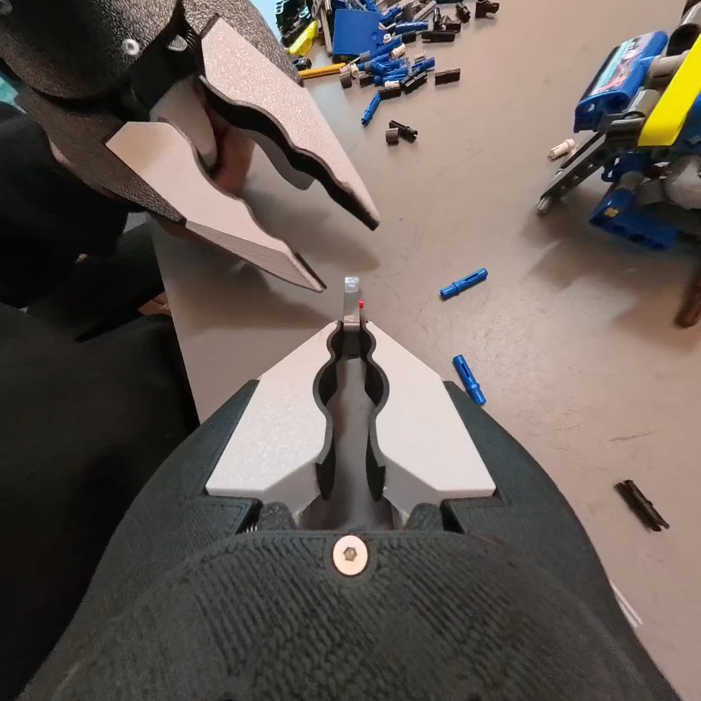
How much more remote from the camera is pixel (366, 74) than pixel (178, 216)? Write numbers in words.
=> Nine centimetres
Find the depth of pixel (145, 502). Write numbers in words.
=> Six centimetres
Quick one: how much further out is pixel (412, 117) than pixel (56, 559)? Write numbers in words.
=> Nine centimetres
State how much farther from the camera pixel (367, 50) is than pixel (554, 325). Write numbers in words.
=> Nine centimetres
